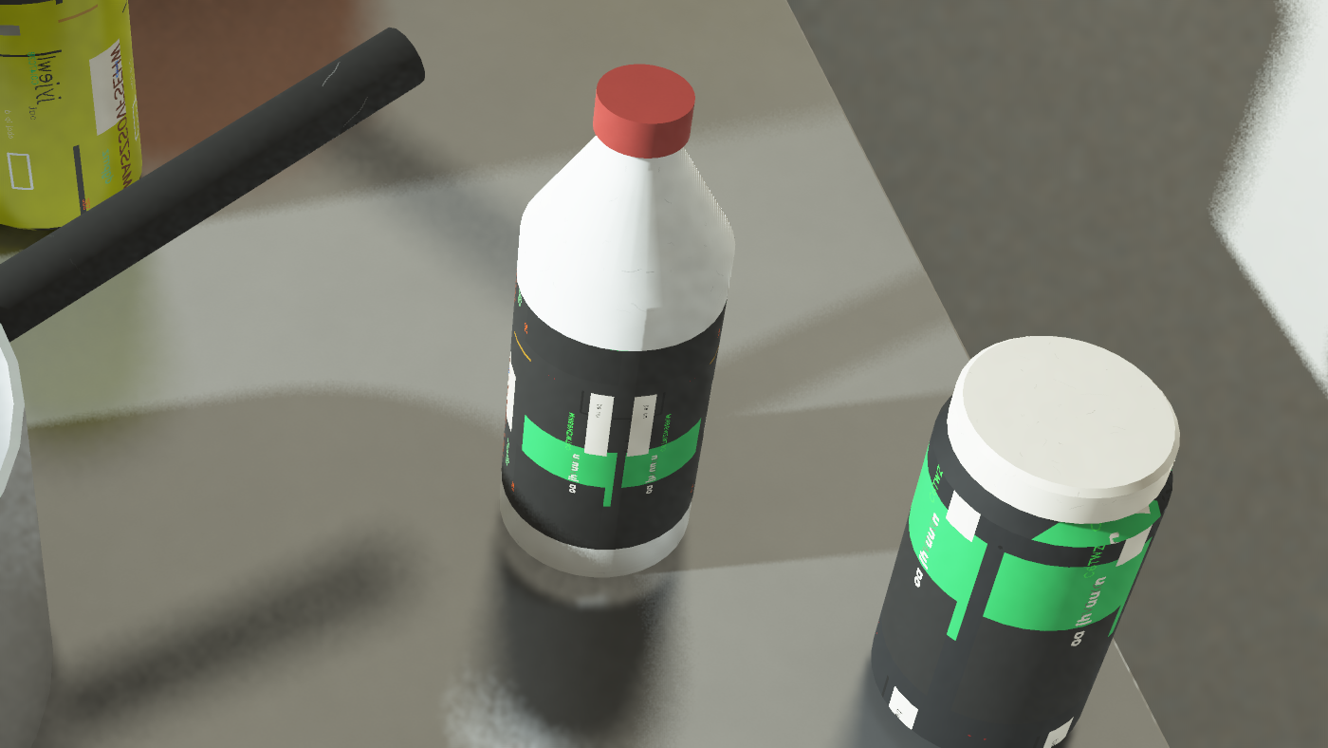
**Question:** Say the depth of the bottle @ (615, 337). (Unit: cm)
**Answer:** about 64cm

**Question:** What's the 3D distance the jar @ (1023, 543) to the bottle @ (615, 337)? (Unit: cm)
**Answer:** about 14cm

**Question:** If I'm looking through this camera, how far away is the point at (499, 326)? (Unit: cm)
**Answer:** about 80cm

**Question:** What's the straight distance from the point at (148, 83) over to the point at (518, 126)? (Unit: cm)
**Answer:** about 16cm

